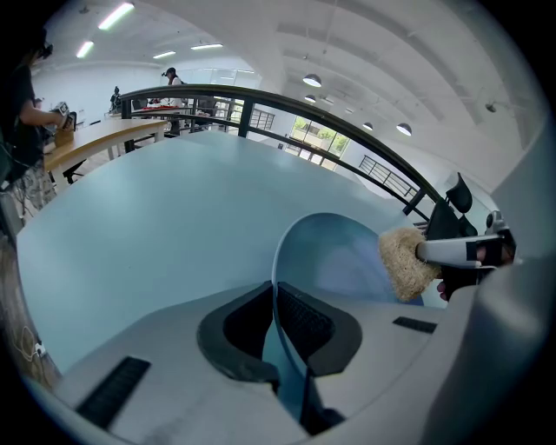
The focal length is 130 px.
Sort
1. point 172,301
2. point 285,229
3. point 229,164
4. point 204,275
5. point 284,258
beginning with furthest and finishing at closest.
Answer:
1. point 229,164
2. point 285,229
3. point 284,258
4. point 204,275
5. point 172,301

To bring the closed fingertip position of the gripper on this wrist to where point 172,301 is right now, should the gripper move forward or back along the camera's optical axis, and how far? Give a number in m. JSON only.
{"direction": "back", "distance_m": 0.027}

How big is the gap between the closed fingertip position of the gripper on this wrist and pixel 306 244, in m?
0.061

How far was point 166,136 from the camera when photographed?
2.680ft

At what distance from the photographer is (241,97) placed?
0.596m

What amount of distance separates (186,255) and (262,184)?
0.204 metres

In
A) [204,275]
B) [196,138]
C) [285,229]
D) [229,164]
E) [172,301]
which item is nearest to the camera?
[172,301]

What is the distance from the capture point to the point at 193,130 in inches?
74.13

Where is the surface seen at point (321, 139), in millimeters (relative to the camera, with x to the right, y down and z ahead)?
(2202, -3674, 5438)

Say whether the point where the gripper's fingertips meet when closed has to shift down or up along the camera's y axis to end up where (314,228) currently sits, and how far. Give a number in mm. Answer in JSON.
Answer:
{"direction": "up", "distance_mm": 38}

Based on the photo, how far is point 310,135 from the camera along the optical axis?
5.447m

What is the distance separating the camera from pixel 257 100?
1.968ft

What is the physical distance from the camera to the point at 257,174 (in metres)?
0.306

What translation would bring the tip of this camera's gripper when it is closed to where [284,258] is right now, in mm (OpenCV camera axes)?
(2, -6, 31)

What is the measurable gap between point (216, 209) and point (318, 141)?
22.318 ft

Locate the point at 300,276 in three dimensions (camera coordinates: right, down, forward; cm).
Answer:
(2.8, 6.9, 13.9)

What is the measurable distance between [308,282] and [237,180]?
226mm

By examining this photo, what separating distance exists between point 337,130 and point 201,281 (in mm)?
884

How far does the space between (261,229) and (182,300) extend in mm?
126

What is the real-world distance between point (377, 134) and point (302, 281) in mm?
6997

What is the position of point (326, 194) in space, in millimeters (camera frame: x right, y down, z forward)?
(141, -63, 345)

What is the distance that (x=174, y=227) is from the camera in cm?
13.6

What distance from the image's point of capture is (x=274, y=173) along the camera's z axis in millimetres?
342

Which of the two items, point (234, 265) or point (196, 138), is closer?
point (234, 265)

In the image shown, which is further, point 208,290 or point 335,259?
point 335,259

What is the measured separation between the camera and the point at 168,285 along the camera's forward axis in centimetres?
9.1
